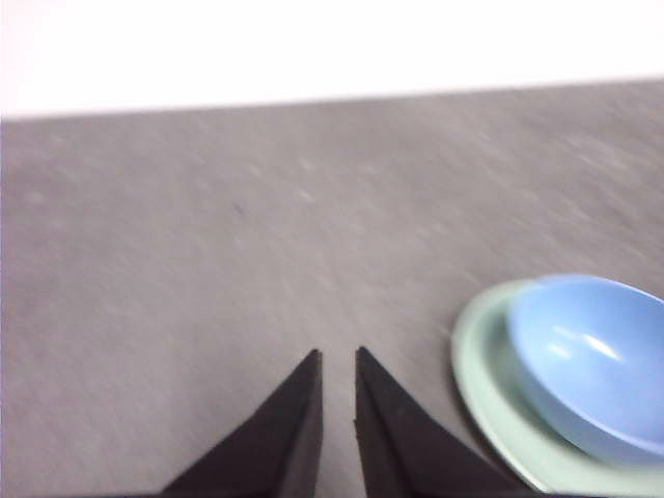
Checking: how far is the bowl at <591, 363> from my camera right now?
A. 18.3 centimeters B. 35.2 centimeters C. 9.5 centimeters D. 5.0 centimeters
B.
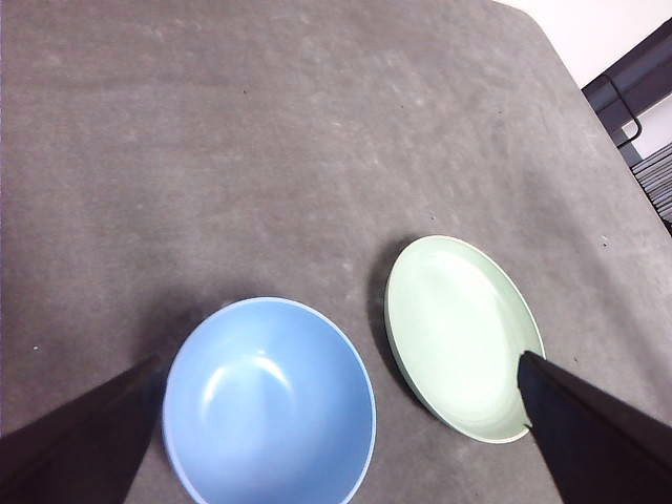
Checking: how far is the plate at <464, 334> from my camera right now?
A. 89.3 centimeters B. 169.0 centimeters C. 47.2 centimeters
C.
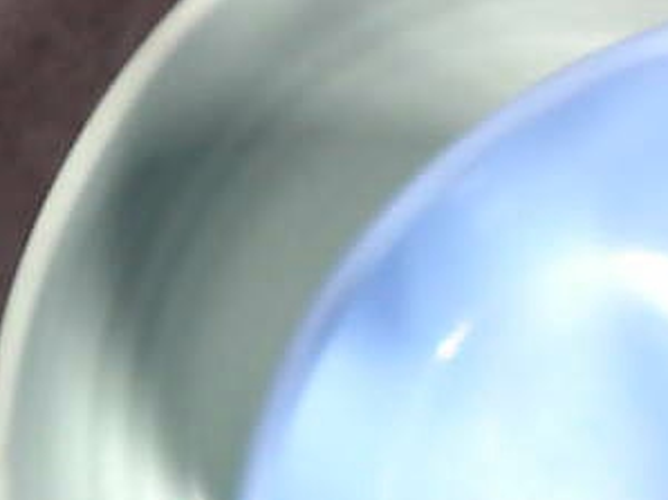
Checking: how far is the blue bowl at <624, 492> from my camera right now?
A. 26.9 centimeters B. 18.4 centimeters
B.
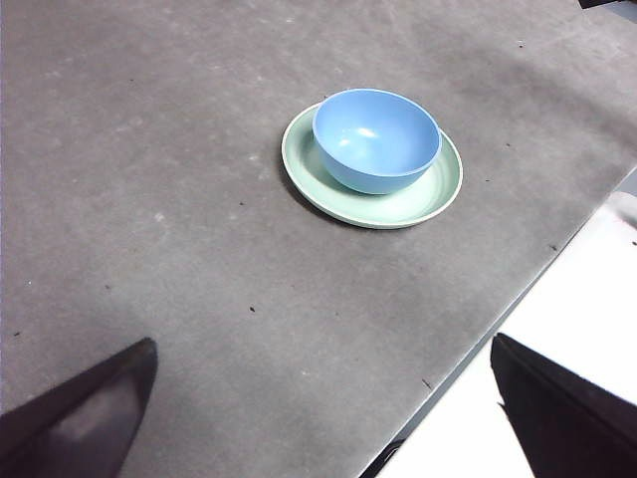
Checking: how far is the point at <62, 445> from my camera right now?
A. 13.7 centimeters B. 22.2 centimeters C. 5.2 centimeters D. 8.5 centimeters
D.
